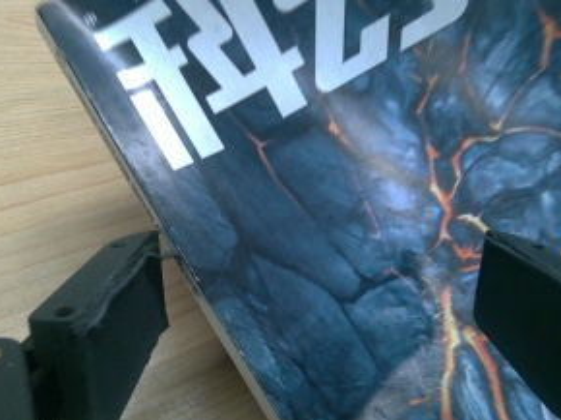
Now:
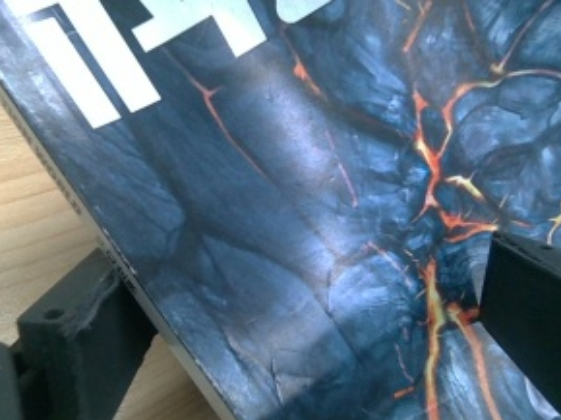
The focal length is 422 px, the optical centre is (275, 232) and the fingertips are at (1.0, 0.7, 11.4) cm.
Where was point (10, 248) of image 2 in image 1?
[89, 228]
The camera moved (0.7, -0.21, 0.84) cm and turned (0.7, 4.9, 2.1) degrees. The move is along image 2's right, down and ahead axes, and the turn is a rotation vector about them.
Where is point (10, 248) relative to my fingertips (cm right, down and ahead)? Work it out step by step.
Same point in image 1: (89, 228)
Lens distortion: small
With the camera's turn undone = (89, 228) rotated by (-0.7, -4.9, -2.1) degrees = (44, 241)
Shift in x = 44 - 10 = 34 px
Pixels from centre = 44 - 275 = -231 px
Depth = (focal length * move right - pixels from centre * move ahead) / shift = (422 * 0.7 - (-231) * 0.84) / 34 = (295.4 - (-194.04)) / 34 = 489.44 / 34 = 14.4 cm
Right of the camera = (x - centre x) * depth / focal length = (10 - 275) * 14.4 / 422 = -9.0 cm
Down from the camera = (y - centre y) * depth / focal length = (248 - 232) * 14.4 / 422 = 0.5 cm
Offset = (right, down, depth) - fingertips = (-9.0, 0.5, 14.4) - (1.0, 0.7, 11.4) = (-10.0, -0.2, 3.0) cm
Between the fingers? no
